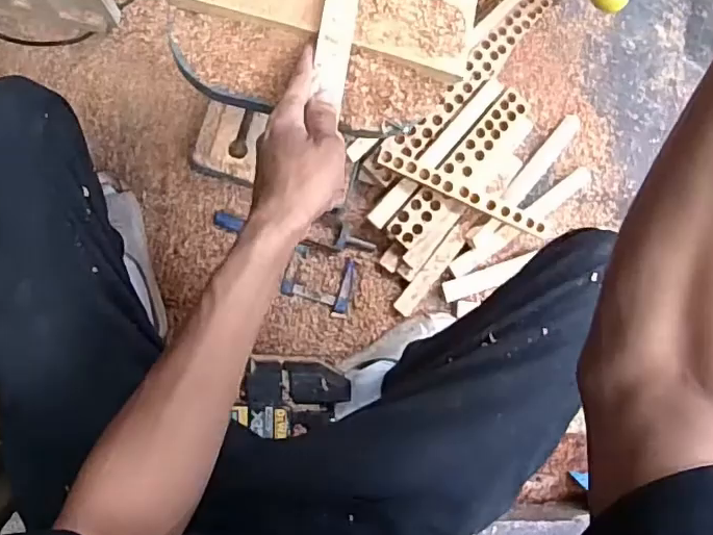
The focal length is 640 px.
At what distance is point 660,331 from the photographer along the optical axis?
0.865 ft

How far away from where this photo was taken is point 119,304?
48.7 centimetres

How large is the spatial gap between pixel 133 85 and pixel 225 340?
62.4 centimetres

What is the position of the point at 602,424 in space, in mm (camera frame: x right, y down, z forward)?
(117, 78, 286)

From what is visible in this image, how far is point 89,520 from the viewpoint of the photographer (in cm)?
32.8

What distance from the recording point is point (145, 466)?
347mm

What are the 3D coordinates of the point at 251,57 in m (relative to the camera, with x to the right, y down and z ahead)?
(-0.084, -0.168, 0.492)

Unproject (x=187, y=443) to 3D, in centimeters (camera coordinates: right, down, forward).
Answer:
(-9.9, 10.8, 36.8)

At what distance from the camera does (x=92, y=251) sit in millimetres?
469

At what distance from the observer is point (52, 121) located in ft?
1.473

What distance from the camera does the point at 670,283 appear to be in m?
0.254

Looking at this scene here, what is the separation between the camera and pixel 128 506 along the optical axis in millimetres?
336

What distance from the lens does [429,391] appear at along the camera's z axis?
20.88 inches
